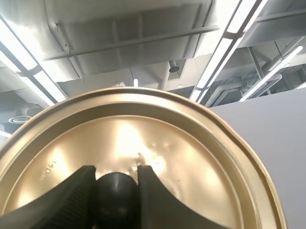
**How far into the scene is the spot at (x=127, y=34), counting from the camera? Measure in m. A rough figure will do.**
2.15 metres

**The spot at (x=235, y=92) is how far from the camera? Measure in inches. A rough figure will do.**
183 inches

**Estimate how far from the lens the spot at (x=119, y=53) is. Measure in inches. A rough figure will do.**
96 inches

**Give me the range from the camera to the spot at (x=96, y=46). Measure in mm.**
2219 millimetres

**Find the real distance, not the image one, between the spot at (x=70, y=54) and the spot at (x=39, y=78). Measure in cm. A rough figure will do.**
37 centimetres

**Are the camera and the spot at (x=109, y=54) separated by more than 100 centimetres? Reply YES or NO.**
YES

